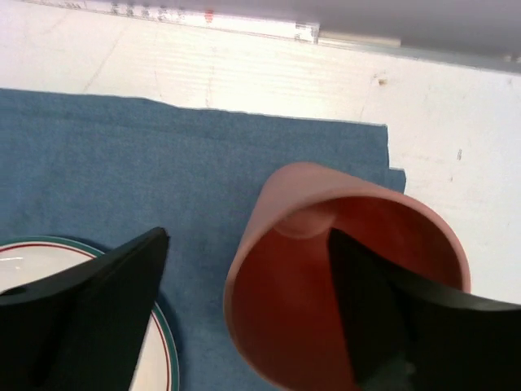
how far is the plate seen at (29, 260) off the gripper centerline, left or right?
0.171 m to the left
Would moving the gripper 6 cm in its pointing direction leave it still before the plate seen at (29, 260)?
no
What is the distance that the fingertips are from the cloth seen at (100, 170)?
0.155 m
